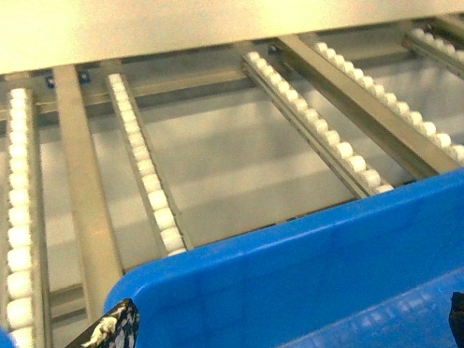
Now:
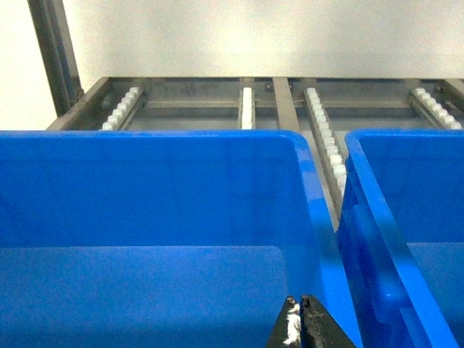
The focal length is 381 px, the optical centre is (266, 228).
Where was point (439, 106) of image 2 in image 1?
[277, 74]
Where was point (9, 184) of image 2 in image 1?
out of view
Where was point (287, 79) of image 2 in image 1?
[75, 69]
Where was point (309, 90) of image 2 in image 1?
[111, 78]
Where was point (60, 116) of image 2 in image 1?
out of view
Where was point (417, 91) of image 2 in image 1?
[250, 56]
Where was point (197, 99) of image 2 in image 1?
out of view
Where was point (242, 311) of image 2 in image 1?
out of view
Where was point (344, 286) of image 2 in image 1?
out of view
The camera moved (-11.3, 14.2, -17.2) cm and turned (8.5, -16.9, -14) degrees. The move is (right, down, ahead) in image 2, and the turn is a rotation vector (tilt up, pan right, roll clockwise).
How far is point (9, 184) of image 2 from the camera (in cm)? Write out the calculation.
In image 1: out of view, so can't triangulate
Depth by eye ≈ 41.6 cm
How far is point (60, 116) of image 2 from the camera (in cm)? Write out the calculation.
In image 1: out of view, so can't triangulate
Depth by eye ≈ 81.0 cm
